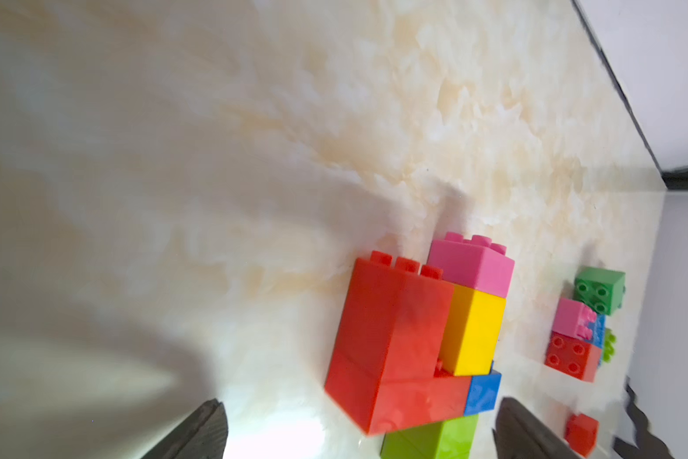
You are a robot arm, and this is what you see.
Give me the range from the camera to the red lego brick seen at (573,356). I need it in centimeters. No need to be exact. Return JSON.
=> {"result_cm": 28}
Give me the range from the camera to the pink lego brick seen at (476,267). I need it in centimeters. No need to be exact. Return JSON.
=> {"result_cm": 15}
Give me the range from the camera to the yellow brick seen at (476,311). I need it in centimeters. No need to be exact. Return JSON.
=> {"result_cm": 15}
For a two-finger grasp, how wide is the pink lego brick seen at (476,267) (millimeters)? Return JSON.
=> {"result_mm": 26}
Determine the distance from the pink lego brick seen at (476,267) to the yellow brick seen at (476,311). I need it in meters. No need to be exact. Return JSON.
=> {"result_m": 0.02}
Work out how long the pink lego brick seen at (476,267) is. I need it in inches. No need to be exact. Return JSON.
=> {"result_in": 2}
